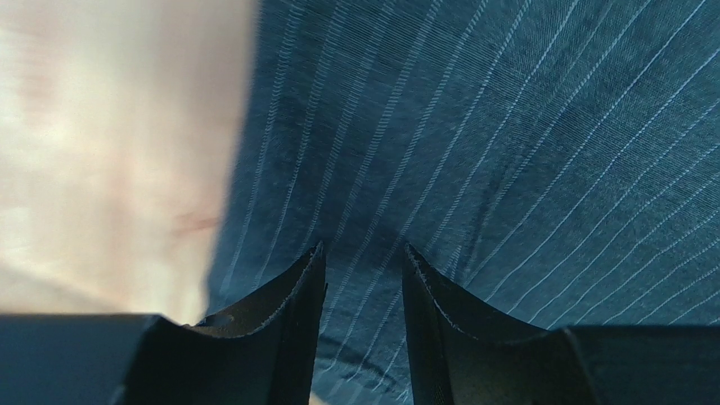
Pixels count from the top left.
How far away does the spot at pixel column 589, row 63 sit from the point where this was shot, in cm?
11.0 cm.
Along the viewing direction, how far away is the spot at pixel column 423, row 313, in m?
0.093 m.
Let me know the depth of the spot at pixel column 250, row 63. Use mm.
124 mm.
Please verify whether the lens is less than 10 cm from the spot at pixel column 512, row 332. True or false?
True.
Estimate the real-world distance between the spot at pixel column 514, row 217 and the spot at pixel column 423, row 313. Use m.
0.070 m.
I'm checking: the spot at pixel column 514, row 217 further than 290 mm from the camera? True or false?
False.
